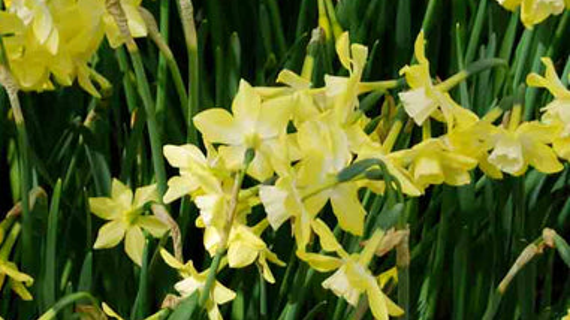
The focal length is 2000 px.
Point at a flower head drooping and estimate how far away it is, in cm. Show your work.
Pixel: (127, 219)
Edges: (115, 178), (139, 263)
Size in the image = √((139 − 115)² + (263 − 178)²) = 88 px
Physical size ≈ 4.9 cm
Depth = focal length × physical size ÷ size in the image = 2000 × 4.9 ÷ 88 = 111.4 cm
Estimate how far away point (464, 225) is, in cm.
121.3
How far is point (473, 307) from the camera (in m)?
1.231
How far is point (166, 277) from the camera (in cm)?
117.5
